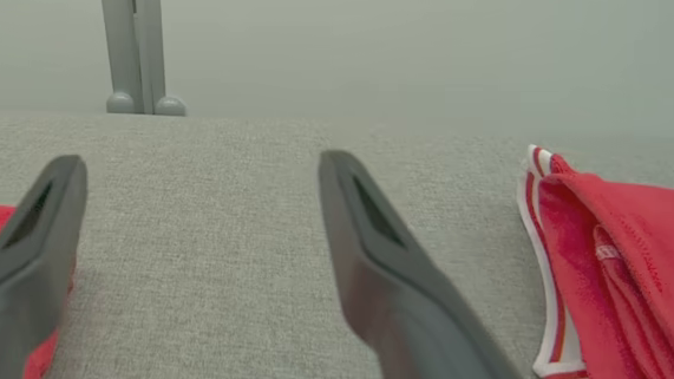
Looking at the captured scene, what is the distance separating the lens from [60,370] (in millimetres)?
234

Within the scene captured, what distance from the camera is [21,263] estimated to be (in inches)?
3.01

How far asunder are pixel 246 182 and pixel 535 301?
0.164 meters

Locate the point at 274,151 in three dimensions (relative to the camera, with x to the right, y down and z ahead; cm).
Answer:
(-4.2, -2.6, 40.8)

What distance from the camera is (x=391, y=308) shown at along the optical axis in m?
0.086

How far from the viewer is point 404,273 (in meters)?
0.089

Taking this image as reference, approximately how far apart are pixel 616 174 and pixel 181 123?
29.6 cm

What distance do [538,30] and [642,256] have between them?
51.6 cm

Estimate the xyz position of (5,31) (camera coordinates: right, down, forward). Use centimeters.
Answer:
(-42.8, -20.6, 67.5)

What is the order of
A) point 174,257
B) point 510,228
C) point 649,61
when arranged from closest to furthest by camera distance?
point 174,257
point 510,228
point 649,61

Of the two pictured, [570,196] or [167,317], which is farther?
[570,196]

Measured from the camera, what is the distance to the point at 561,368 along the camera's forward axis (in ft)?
0.884

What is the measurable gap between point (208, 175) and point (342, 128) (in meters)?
0.124

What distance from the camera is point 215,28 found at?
692 mm

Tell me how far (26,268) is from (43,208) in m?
0.015

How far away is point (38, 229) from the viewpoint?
83 millimetres

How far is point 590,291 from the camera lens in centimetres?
28.1

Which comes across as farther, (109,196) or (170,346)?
(109,196)

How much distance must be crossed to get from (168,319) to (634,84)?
0.685 metres

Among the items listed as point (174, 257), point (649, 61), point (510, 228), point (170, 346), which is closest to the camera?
point (170, 346)

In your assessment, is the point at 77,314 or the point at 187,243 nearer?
the point at 77,314

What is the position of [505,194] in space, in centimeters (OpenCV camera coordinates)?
(9.7, 0.1, 38.7)

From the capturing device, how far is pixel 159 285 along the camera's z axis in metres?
0.281
